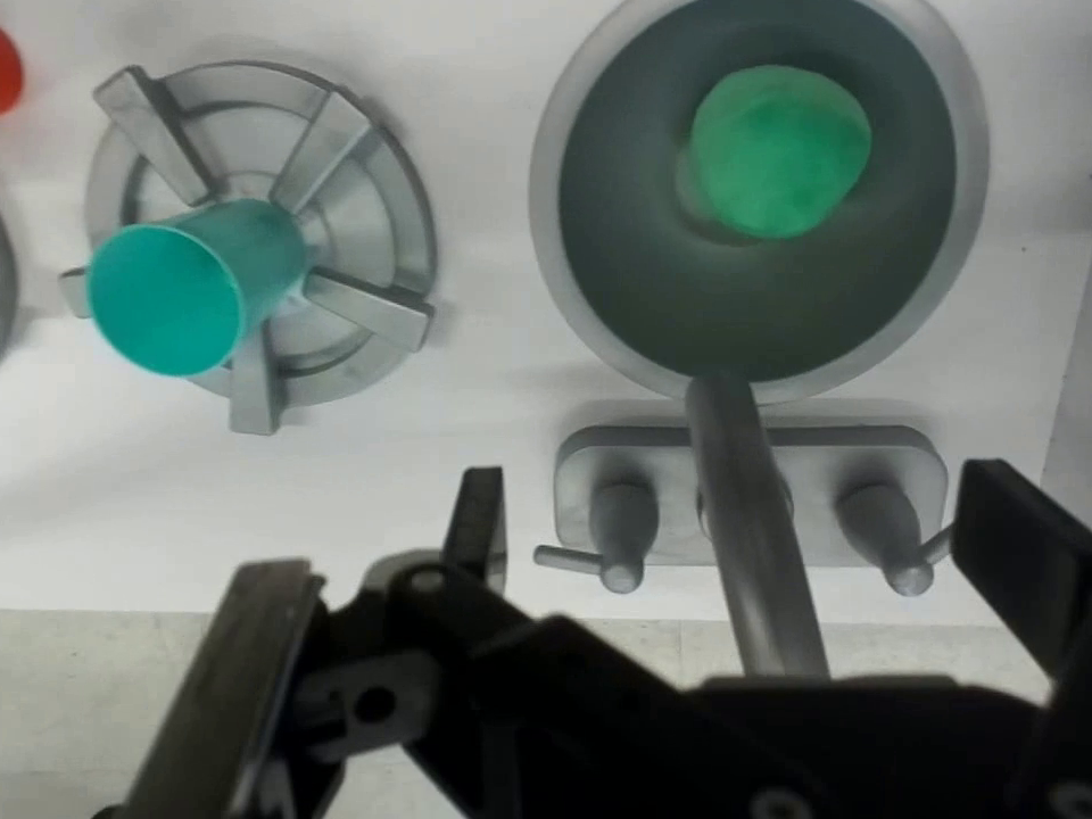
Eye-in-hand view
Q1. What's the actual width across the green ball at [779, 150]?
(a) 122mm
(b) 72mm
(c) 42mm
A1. b

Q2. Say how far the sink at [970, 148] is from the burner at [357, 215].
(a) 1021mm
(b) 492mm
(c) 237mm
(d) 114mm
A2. c

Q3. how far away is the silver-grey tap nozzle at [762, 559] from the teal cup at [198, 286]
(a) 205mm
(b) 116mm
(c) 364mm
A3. a

